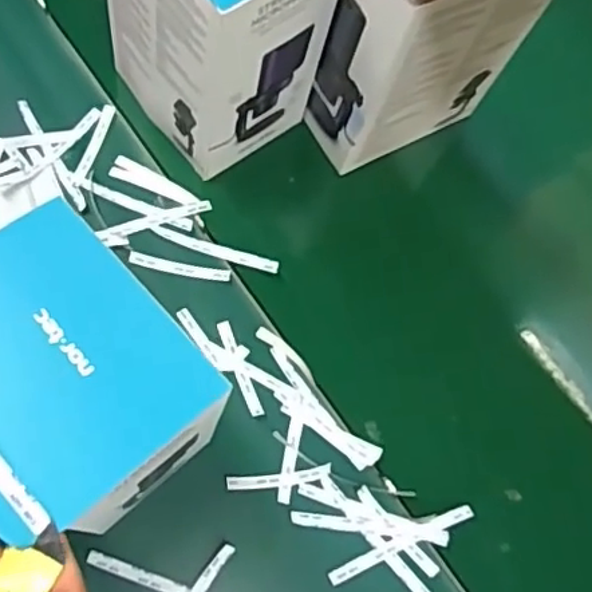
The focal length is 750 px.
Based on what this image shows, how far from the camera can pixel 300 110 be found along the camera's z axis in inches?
27.54

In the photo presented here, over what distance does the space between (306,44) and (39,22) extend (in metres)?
0.299

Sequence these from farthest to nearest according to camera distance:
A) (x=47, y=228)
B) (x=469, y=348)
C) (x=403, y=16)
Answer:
(x=469, y=348)
(x=403, y=16)
(x=47, y=228)

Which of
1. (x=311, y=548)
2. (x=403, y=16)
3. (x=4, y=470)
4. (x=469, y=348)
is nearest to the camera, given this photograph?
(x=4, y=470)

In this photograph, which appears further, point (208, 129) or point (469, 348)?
point (469, 348)

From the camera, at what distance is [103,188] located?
0.673m

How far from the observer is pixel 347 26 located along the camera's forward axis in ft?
1.918

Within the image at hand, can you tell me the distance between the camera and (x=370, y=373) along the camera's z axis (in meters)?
0.831

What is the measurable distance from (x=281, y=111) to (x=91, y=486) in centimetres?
42.0

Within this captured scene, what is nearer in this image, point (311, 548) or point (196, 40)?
point (196, 40)

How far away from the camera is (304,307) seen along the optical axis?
0.851 m

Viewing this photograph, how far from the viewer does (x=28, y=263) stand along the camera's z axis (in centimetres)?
38.9

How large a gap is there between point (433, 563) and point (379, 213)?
0.381m

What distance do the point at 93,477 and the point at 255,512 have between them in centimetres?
26.7

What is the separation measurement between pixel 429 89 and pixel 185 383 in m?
0.369

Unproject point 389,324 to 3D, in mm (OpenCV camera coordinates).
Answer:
(99, 32, 836)

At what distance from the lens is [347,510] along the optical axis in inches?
24.26

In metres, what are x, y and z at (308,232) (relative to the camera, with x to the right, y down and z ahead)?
(0.012, -0.072, 0.855)

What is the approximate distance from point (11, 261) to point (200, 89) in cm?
25.4

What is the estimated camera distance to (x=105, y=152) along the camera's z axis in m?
0.689

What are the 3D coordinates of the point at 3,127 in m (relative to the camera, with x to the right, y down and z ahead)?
(-0.271, -0.156, 0.669)

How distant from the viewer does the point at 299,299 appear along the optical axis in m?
0.854

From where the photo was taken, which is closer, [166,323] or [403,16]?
[166,323]
